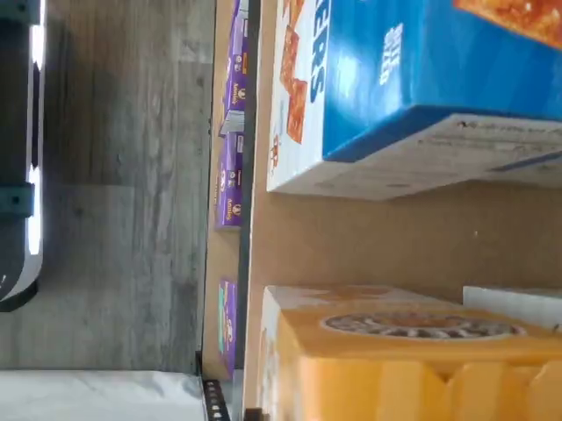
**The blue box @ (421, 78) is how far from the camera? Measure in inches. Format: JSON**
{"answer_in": 4.5}

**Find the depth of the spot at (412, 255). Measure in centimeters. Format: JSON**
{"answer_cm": 33.5}

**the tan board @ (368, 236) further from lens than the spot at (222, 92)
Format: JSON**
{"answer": false}

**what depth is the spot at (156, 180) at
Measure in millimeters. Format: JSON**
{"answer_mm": 1014}

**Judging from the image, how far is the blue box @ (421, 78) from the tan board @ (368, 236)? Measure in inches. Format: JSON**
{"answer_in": 8.7}

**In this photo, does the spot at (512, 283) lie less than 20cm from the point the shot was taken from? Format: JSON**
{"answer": false}

